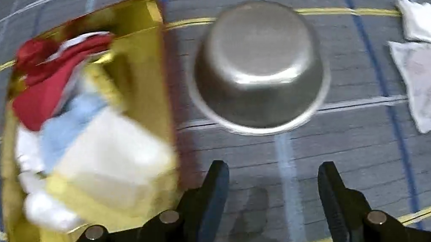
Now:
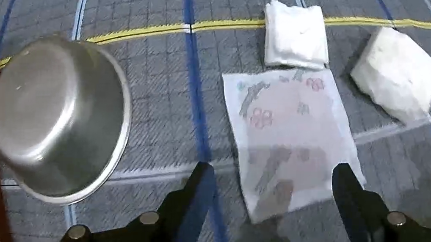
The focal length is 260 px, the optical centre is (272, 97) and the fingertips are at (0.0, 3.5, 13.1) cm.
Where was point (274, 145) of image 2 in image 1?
[427, 85]
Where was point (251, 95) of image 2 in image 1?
[407, 55]
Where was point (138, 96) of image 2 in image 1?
[330, 53]
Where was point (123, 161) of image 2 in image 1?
[330, 96]
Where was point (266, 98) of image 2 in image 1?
[416, 57]
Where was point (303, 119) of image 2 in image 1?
out of view
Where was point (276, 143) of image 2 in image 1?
[427, 84]
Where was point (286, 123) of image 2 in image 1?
out of view
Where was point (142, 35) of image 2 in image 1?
[321, 13]
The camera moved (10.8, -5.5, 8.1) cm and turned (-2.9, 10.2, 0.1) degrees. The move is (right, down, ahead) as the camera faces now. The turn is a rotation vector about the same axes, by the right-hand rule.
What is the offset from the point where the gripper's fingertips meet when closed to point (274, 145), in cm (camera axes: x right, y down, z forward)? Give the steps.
Same point in image 1: (427, 85)
Lens distortion: too large to triangulate
Depth ≈ 16.8 cm
Right of the camera = (x - centre x) * depth / focal length = (274 - 272) * 16.8 / 260 = 0.1 cm
Down from the camera = (y - centre y) * depth / focal length = (145 - 97) * 16.8 / 260 = 3.1 cm
From the fingertips = (right, down, depth) - fingertips = (0.1, 3.1, 16.8) - (0.0, 3.5, 13.1) = (0.1, -0.4, 3.7) cm
If I closed now, would that point be between the fingertips? no
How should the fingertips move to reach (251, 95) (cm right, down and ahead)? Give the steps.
Same point in image 1: (407, 55)
Lens distortion: too large to triangulate
Depth ≈ 17.5 cm
Right of the camera = (x - centre x) * depth / focal length = (251 - 272) * 17.5 / 260 = -1.4 cm
Down from the camera = (y - centre y) * depth / focal length = (95 - 97) * 17.5 / 260 = -0.1 cm
From the fingertips = (right, down, depth) - fingertips = (-1.4, -0.1, 17.5) - (0.0, 3.5, 13.1) = (-1.4, -3.6, 4.4) cm
If I closed now, would that point be between the fingertips? no
